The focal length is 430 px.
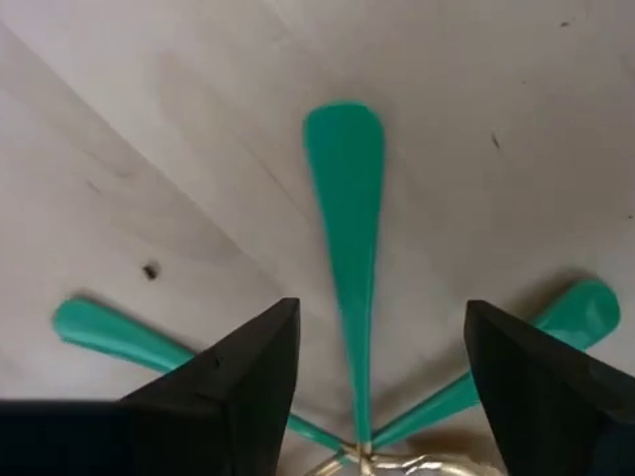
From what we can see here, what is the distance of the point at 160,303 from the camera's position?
0.133 m

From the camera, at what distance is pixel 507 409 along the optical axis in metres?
0.082

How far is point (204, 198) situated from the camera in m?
0.114

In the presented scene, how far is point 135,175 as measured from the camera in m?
0.115

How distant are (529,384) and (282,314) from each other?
5.0 cm

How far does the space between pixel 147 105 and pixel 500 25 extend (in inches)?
3.21

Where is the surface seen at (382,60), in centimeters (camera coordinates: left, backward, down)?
(-1.4, -9.2, -3.8)

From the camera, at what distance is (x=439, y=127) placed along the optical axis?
0.095 meters

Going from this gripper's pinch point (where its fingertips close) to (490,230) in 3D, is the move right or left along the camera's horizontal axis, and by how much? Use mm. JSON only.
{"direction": "right", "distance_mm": 26}

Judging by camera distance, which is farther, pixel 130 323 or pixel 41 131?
pixel 130 323

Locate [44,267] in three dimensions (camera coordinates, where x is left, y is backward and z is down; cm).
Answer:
(8.3, -13.5, 0.9)

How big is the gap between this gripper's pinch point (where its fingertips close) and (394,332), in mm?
17

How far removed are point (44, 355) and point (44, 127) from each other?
0.083 m

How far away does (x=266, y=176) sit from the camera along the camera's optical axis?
0.108m

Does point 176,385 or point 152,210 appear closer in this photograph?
point 176,385

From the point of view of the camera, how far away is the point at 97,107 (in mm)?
108

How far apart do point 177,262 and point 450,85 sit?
8.6 cm

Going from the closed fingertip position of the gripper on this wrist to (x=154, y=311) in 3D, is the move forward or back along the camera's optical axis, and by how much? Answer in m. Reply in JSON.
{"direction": "forward", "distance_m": 0.027}

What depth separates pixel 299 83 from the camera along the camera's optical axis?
0.097 meters

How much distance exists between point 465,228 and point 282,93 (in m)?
0.055

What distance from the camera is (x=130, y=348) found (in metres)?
0.140

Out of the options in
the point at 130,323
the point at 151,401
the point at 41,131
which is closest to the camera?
the point at 151,401

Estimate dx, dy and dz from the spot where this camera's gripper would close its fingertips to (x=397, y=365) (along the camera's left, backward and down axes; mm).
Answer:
(-7, -20, 20)

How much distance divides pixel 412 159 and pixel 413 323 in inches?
1.88

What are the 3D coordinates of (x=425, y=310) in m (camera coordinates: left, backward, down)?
(-0.030, -0.118, 0.020)

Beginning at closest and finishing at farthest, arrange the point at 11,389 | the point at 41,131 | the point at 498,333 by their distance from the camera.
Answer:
the point at 498,333
the point at 41,131
the point at 11,389

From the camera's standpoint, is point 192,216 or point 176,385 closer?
point 176,385
